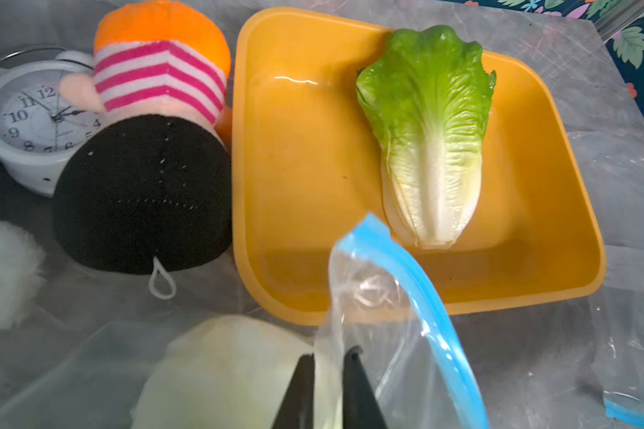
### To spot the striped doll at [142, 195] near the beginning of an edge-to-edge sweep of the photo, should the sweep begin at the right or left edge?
left

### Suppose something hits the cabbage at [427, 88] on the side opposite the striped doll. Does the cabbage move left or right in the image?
left

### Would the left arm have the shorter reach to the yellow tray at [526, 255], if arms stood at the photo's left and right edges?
no

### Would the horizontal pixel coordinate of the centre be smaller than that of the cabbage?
yes

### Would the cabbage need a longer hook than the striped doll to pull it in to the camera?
yes

